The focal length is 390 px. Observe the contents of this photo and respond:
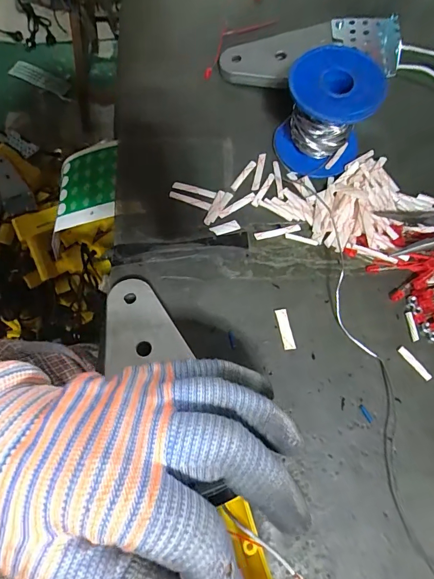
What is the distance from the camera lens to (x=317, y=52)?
0.268 meters

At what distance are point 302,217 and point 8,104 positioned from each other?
1453 millimetres

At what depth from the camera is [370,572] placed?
0.213 meters

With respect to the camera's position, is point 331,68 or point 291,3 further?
point 291,3

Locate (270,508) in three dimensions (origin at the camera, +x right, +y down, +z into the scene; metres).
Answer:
(0.020, 0.084, 0.148)

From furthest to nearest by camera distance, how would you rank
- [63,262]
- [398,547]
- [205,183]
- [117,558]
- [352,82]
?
[63,262], [205,183], [352,82], [398,547], [117,558]

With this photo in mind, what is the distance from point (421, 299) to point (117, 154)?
25.3 cm

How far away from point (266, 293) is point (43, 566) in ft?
0.611

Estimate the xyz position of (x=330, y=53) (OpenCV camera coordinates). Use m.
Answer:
(0.078, -0.163, 0.267)

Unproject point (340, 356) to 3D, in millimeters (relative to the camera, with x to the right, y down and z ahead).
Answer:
(81, 44, 252)

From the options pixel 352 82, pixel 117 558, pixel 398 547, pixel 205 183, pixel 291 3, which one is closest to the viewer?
pixel 117 558

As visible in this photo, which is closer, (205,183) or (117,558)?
(117,558)

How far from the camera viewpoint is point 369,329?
0.851 feet

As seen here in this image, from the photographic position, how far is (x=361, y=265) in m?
0.274

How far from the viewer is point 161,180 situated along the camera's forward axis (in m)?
0.294

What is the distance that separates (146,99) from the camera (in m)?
0.329

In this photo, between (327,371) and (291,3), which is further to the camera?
(291,3)

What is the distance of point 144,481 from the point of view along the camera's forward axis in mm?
129

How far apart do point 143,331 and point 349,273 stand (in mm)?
148

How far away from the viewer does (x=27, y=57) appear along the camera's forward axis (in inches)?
55.47

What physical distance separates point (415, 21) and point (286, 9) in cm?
13.1

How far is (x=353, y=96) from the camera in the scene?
0.824ft

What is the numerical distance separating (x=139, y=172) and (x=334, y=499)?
10.22 inches
